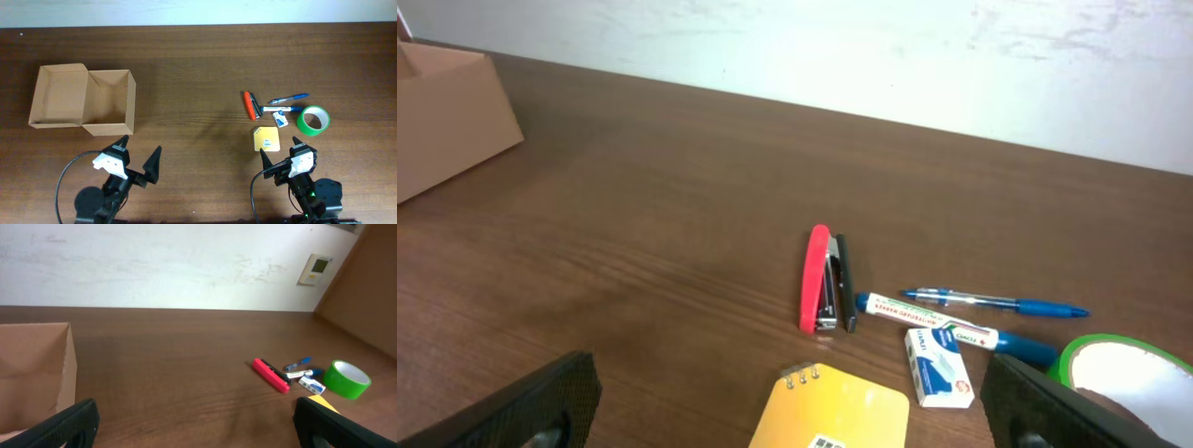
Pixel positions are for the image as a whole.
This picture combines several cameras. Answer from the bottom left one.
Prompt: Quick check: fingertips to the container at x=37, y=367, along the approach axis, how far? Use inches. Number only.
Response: 8

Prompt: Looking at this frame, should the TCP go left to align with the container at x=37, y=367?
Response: yes

